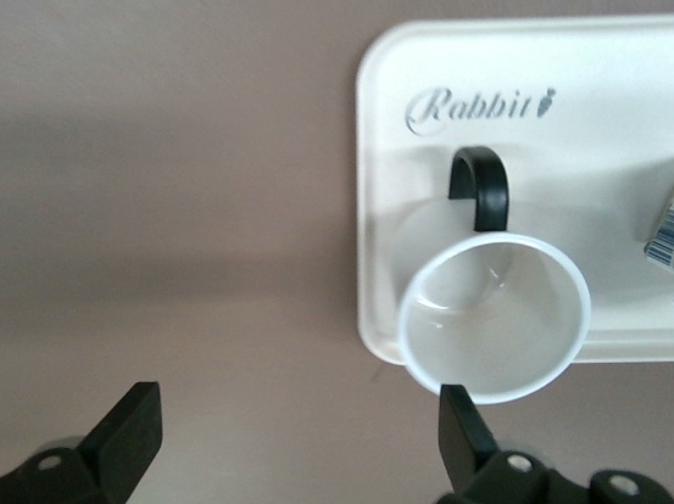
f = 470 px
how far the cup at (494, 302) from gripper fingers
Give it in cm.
Close to 18.7 centimetres.
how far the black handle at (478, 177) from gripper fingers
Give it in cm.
Close to 13.5 centimetres.
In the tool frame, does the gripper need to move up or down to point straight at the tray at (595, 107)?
Shift up.
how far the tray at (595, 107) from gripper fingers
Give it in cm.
Close to 24.3 centimetres.
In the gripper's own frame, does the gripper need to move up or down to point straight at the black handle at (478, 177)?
Move the gripper up.
